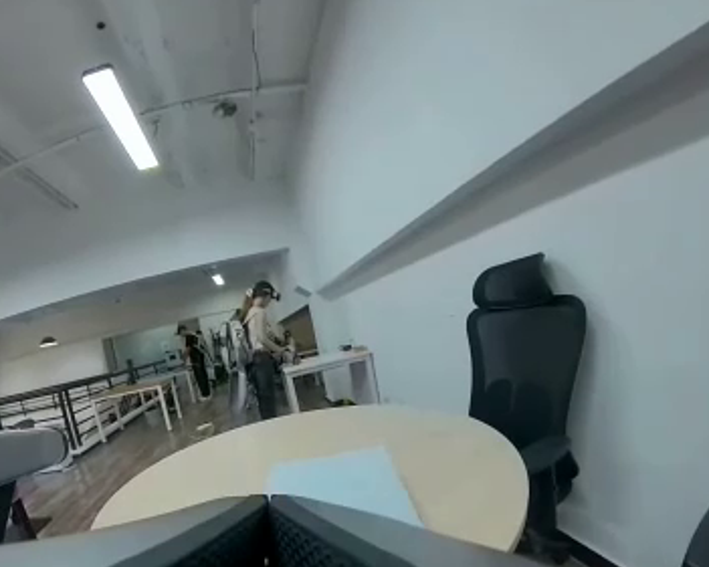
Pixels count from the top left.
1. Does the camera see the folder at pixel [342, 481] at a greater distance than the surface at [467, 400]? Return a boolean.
false
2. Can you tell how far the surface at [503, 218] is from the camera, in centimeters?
About 119.4 cm from the camera.
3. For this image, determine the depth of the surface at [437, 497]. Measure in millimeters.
About 451 mm from the camera.
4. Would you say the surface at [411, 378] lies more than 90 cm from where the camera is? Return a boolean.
true
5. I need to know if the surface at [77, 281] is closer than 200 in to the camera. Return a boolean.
true
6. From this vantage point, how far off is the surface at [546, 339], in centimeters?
Roughly 96.6 cm.
